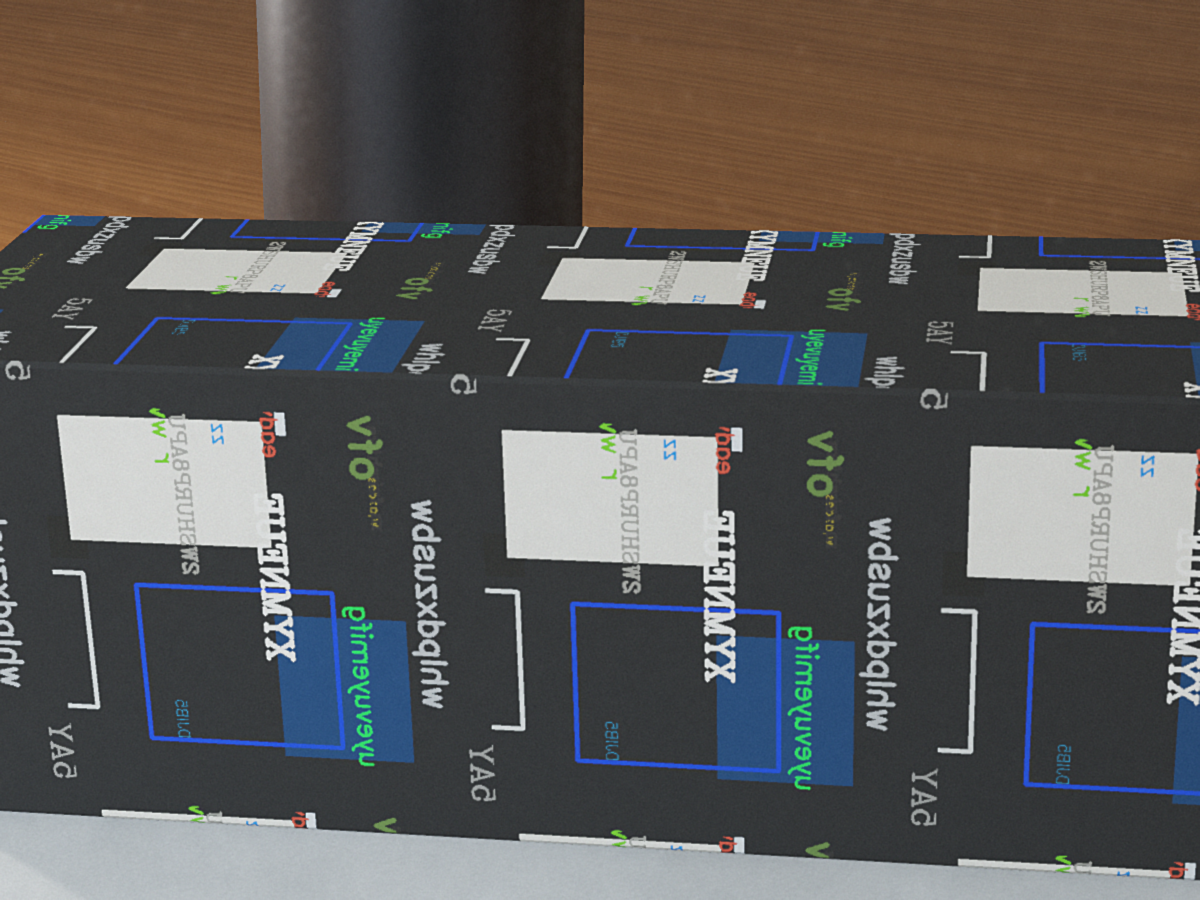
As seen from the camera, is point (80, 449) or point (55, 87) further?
point (55, 87)

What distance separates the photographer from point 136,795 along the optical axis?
412mm

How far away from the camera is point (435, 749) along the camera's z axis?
0.401 meters

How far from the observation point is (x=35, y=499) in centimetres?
39.5

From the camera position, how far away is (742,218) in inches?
48.13

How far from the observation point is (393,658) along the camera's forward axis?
396 millimetres

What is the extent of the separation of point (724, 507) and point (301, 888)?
8.7 centimetres

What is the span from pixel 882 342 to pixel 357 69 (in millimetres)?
224

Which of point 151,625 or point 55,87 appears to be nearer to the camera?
point 151,625

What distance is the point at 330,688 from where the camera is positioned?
399 millimetres

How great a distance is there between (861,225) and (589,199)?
0.447 feet

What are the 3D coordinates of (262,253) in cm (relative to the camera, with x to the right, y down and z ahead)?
(-5.6, -3.3, 43.2)

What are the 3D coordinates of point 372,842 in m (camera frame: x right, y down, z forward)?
(-0.035, 0.061, 0.407)

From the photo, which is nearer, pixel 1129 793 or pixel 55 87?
pixel 1129 793

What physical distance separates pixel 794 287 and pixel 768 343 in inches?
1.01

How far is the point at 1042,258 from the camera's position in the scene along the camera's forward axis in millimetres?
419

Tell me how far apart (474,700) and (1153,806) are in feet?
0.336

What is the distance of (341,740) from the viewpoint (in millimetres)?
403

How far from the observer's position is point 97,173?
51.98 inches

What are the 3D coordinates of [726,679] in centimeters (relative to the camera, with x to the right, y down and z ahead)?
(1.9, 3.4, 38.8)

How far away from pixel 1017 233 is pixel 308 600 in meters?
0.839
